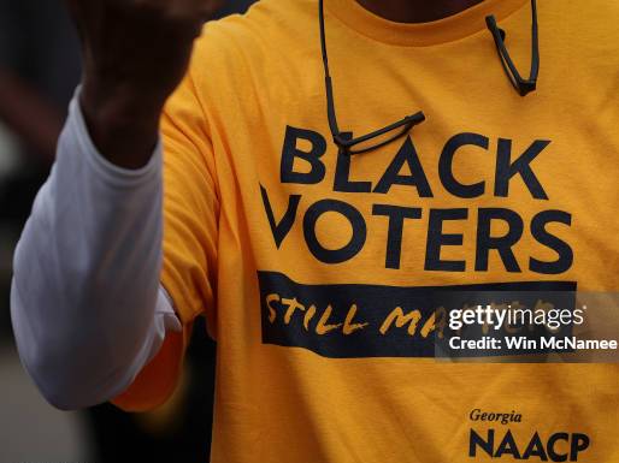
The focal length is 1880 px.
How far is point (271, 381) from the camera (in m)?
1.430
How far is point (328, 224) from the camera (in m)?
1.422
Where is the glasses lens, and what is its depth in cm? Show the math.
Position in the image: (379, 138)
Opposite edges: (348, 150), (416, 123)
Apparent size = √((416 − 348)² + (150 − 123)²) = 73 px
Actual size ≈ 5.6 cm
Depth = focal length × actual size / apparent size = 1880 × 5.6 / 73 = 144.2 cm
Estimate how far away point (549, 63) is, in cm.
145.5
